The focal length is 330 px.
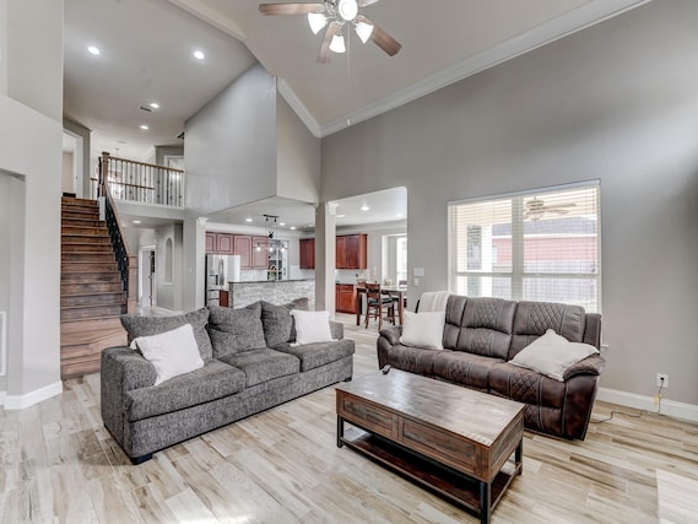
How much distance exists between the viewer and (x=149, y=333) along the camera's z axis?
277cm

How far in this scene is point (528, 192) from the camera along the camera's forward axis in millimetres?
3505

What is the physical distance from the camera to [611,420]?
2.69 metres

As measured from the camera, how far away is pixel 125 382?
235cm

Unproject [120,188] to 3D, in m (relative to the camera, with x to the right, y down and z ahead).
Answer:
(-6.47, -2.10, 9.73)

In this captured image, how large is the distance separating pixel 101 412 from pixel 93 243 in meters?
3.65

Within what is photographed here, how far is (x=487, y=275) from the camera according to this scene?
393 cm

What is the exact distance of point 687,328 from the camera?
266 cm

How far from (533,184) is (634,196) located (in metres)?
0.89

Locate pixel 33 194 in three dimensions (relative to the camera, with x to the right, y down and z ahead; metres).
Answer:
(-3.07, -0.66, 3.39)

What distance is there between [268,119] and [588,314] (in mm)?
5285

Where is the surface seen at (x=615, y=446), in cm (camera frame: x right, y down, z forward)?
(196, 135, 232)

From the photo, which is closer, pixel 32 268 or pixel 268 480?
pixel 268 480

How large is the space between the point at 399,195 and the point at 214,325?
3.40 meters

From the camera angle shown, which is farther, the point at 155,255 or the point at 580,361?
the point at 155,255

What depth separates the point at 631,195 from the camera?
2897 mm

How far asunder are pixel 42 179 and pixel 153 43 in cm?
338

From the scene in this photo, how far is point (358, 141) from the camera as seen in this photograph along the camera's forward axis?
5357 millimetres

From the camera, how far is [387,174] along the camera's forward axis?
4.93 metres

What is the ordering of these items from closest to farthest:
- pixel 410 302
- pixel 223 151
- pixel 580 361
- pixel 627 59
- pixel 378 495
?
1. pixel 378 495
2. pixel 580 361
3. pixel 627 59
4. pixel 410 302
5. pixel 223 151

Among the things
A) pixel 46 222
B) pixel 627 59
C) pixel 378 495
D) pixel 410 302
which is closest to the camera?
pixel 378 495

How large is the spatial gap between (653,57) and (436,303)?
3050 millimetres

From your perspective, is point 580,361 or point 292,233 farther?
point 292,233
